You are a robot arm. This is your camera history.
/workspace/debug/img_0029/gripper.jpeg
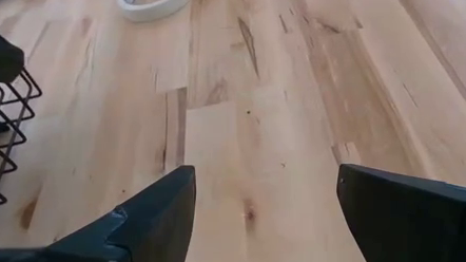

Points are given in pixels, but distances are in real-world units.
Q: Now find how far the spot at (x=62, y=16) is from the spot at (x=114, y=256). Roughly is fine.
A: 53 centimetres
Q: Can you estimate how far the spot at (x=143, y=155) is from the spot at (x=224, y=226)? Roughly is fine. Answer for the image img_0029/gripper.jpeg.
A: 10 centimetres
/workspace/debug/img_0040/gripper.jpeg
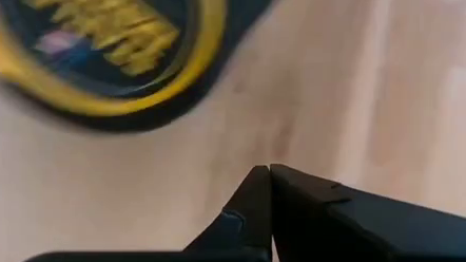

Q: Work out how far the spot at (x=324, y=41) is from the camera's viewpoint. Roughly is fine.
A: 17 centimetres
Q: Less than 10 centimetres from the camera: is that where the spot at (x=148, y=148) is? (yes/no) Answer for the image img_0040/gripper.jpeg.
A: No
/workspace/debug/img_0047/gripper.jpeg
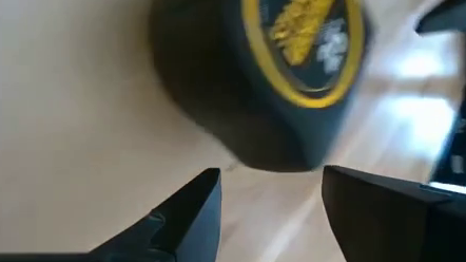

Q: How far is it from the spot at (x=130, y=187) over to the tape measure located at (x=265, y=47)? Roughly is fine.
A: 8 centimetres
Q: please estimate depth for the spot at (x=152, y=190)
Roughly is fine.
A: 15 centimetres
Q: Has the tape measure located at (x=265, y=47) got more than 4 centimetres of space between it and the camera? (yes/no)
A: Yes
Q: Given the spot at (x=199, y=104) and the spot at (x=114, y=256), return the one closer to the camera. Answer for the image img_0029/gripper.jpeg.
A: The spot at (x=114, y=256)
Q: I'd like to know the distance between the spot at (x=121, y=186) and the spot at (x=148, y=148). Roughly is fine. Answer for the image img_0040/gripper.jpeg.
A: 2 centimetres
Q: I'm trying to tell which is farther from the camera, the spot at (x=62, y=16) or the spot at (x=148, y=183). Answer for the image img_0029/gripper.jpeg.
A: The spot at (x=62, y=16)
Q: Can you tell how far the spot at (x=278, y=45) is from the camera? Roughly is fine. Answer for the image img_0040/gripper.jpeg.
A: 17 centimetres
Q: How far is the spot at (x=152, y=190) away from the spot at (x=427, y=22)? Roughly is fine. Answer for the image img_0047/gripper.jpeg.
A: 15 centimetres
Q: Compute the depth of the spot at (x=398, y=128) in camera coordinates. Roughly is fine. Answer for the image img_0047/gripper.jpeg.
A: 38 centimetres
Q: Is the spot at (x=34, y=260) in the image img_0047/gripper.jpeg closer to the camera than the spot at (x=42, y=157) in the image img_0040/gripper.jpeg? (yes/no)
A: Yes
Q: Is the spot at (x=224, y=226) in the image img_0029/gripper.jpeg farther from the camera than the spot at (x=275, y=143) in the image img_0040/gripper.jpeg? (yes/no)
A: Yes
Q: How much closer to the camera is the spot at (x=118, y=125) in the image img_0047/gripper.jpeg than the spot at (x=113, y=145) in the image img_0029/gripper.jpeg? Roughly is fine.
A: 18 centimetres
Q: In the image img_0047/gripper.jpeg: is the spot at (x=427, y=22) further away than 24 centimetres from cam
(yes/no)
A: No
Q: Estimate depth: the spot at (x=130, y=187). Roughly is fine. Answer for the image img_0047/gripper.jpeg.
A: 14 centimetres
